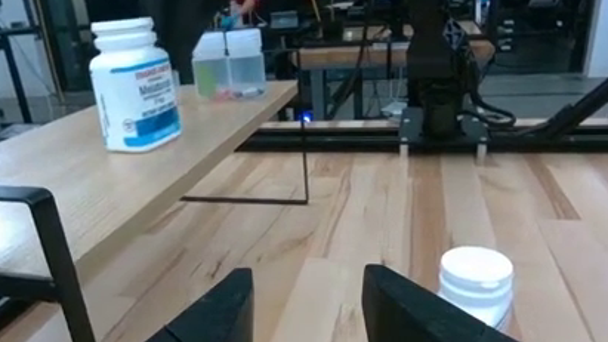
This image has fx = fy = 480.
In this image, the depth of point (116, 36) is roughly 302 millimetres.
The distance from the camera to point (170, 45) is 346 millimetres.
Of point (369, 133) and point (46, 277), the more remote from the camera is point (369, 133).
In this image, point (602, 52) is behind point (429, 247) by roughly 3296 millimetres.
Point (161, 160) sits 294 millimetres from the camera.
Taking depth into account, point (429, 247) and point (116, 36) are 342 millimetres apart.
